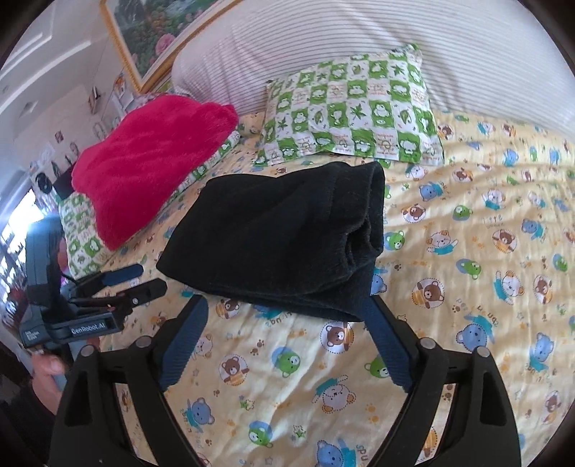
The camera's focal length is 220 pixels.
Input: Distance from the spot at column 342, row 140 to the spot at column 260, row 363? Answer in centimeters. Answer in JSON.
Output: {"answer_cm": 31.7}
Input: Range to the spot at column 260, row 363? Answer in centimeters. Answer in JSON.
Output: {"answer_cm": 16.9}
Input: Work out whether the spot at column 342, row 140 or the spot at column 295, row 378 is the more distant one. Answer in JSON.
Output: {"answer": "spot at column 342, row 140"}
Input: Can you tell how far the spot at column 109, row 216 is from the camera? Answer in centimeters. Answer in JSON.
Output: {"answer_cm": 32.9}
